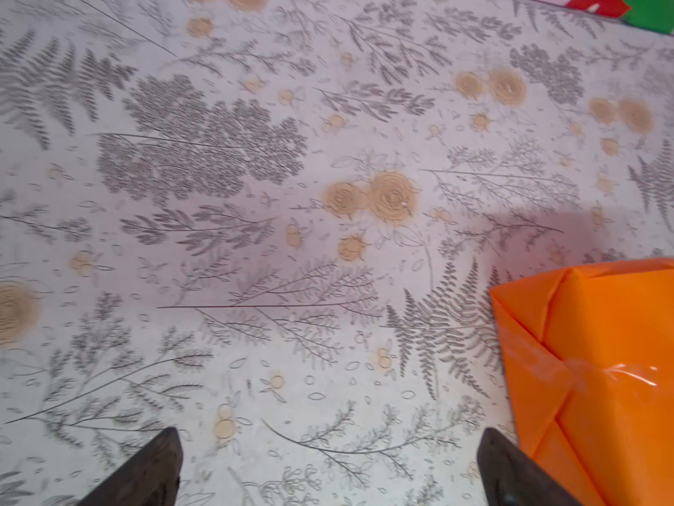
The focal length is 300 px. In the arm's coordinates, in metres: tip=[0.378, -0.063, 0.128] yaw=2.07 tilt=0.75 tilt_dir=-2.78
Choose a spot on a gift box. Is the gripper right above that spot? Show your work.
Gift box: pixel (636, 345)
Where the gripper would land: (306, 400)
Offset right in the picture: about 0.175 m
Offset up in the picture: about 0.030 m
Picture right, in the arm's axes = (cos(yaw), sin(yaw)) = (cos(2.07), sin(2.07)) = (-0.479, 0.878)
Picture up, in the arm's axes = (-sin(yaw), cos(yaw)) = (-0.878, -0.479)
Move = offset right * picture right + offset up * picture up = 0.175 * (-0.479, 0.878) + 0.030 * (-0.878, -0.479) = (-0.110, 0.139) m
Goal = tip + move = (0.378, -0.063) + (-0.110, 0.139) = (0.268, 0.076) m
Length of the move = sqrt((-0.110)^2 + 0.139^2) = 0.177 m
Lined up (within 0.02 m)? 0.177 >= 0.02, so no
